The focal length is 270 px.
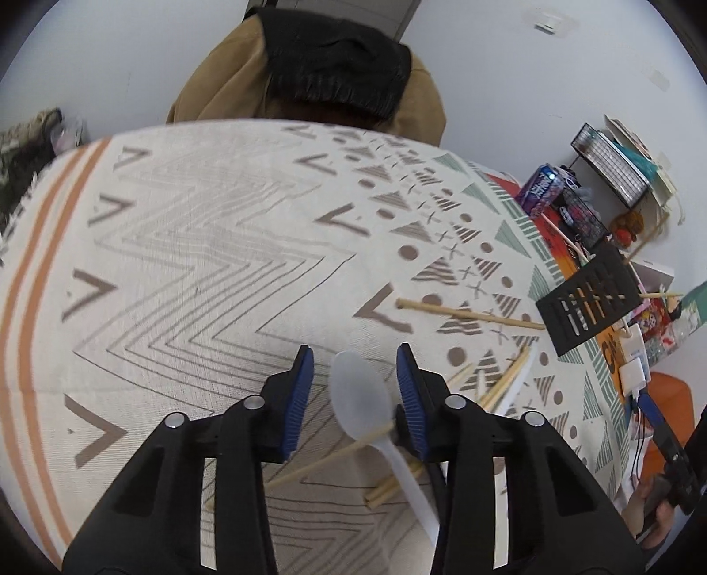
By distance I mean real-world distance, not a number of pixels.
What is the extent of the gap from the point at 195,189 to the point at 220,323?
0.124m

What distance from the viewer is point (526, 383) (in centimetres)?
19.6

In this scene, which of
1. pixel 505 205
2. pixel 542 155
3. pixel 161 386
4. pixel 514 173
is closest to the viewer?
pixel 161 386

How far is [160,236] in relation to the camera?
0.497 ft

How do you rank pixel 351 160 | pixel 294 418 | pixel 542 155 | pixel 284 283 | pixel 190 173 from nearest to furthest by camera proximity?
pixel 294 418 → pixel 284 283 → pixel 190 173 → pixel 351 160 → pixel 542 155

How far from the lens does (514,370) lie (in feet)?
0.643

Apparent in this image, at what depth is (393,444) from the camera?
0.130 metres

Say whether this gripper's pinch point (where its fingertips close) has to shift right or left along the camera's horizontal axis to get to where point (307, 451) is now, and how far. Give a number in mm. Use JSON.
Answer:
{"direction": "left", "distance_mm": 23}

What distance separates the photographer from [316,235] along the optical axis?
20.1 centimetres

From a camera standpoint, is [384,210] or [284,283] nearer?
[284,283]

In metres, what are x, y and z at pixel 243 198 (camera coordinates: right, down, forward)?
(-0.087, -0.067, 0.197)

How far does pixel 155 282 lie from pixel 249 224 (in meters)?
0.080

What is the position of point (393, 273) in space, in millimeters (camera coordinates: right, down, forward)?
(31, -8, 208)

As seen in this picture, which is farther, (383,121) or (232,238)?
(383,121)

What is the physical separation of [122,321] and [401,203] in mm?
262

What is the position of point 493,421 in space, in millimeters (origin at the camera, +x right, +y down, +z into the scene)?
(41, 40, 64)

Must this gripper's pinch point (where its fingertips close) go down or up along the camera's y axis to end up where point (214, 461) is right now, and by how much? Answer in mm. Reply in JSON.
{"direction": "down", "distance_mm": 51}

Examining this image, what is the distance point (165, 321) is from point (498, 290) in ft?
0.926

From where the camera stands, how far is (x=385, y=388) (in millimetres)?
151

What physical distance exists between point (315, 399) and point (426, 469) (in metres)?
0.079

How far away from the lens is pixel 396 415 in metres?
0.140

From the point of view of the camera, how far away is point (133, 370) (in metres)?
0.102

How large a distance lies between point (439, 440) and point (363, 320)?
0.369 ft

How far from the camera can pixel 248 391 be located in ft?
0.408

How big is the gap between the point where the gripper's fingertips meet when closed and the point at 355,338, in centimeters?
3.5

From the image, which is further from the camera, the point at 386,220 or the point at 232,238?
the point at 386,220

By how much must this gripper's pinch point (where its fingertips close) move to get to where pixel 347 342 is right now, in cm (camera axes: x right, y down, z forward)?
(-0.3, 0.1, 3.1)
